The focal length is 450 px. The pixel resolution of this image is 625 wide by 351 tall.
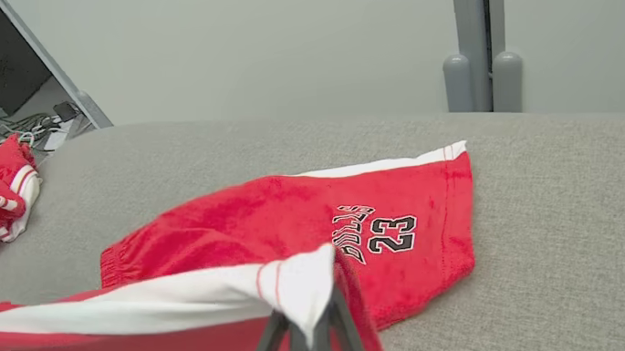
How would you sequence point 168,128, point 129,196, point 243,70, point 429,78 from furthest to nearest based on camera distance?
1. point 243,70
2. point 429,78
3. point 168,128
4. point 129,196

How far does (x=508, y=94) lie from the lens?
68.6 cm

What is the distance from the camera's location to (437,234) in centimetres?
29.1

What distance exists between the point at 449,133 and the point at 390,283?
6.78 inches

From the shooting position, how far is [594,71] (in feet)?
2.031

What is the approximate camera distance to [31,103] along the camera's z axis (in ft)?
5.751

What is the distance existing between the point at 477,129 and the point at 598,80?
34.9 centimetres

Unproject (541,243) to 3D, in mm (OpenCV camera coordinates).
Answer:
(139, 42, 274)

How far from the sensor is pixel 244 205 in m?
0.365

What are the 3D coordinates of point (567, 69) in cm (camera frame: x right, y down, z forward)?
(34.6, -14.3, 63.4)

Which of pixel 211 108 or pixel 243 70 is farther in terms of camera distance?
pixel 211 108

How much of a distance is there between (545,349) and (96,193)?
0.464m

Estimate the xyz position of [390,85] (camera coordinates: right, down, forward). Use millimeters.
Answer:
(130, -149, 777)

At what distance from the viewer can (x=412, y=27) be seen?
688 millimetres

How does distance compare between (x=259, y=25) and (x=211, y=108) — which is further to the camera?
(x=211, y=108)

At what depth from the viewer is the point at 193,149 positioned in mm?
505

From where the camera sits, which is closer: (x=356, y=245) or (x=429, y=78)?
(x=356, y=245)

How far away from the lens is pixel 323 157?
41.3 cm

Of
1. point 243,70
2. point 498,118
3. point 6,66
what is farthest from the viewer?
point 6,66

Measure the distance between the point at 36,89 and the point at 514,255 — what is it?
6.514 ft

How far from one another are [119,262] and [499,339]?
0.288 metres

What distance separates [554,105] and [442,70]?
17.0 cm

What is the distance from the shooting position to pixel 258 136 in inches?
19.07
